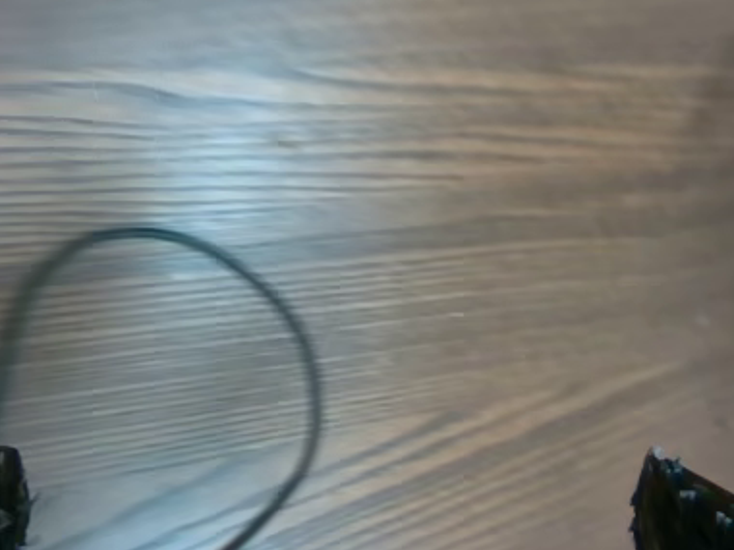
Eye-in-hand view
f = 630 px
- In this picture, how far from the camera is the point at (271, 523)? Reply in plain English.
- Somewhere near 0.276 m.
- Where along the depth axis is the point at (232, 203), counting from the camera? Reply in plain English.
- The point at (232, 203) sits about 0.260 m away.
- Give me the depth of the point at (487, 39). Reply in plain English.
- About 0.298 m from the camera.
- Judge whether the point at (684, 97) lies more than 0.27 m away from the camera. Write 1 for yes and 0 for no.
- 1
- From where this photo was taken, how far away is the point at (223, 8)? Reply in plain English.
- Around 0.253 m.
